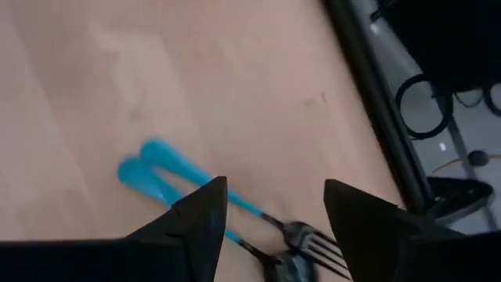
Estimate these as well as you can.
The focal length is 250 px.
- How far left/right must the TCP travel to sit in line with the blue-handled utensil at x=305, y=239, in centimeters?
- right 3.6 centimeters
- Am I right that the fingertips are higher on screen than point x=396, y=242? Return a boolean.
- true
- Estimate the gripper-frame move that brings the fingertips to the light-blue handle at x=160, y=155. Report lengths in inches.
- left 3.3 inches, then down 1.0 inches, then forward 3.4 inches
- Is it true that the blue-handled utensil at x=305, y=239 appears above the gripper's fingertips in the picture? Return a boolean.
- false
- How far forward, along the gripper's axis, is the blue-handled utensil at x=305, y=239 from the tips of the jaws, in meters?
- 0.082 meters
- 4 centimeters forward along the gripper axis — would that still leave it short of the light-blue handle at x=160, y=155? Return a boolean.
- true
